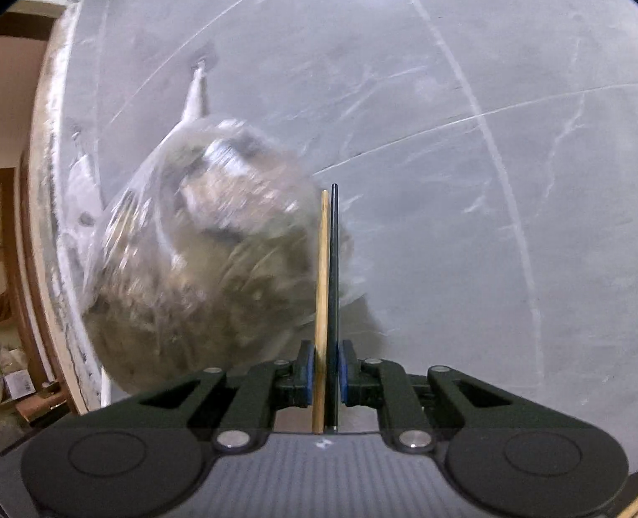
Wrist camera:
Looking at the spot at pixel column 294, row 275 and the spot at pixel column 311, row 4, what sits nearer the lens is the spot at pixel column 294, row 275.
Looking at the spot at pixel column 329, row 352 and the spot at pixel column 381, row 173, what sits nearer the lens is the spot at pixel column 329, row 352.
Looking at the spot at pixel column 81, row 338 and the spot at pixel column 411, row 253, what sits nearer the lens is the spot at pixel column 411, row 253.
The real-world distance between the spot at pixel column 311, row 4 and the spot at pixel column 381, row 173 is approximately 23.1 cm.
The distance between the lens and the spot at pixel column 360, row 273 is 29.2 cm.
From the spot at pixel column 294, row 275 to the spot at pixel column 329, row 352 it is 10.5 cm.
